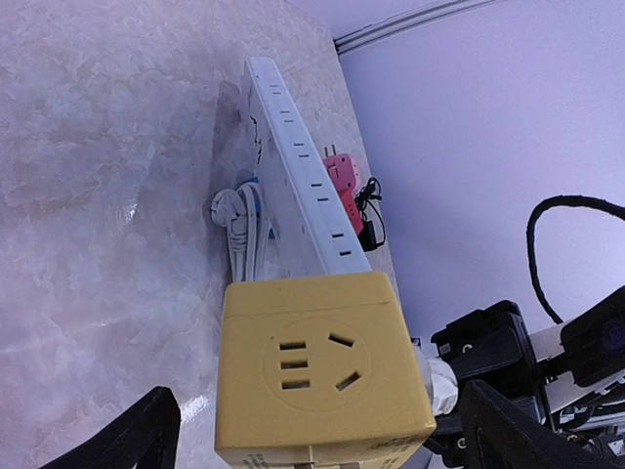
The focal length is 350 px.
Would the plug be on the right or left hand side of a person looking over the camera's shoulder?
right

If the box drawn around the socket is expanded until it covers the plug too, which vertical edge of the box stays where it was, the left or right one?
left

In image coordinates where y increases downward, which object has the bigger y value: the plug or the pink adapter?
the plug

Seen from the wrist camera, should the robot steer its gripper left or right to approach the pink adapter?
right

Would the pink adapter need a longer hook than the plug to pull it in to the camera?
yes

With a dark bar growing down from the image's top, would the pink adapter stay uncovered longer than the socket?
no

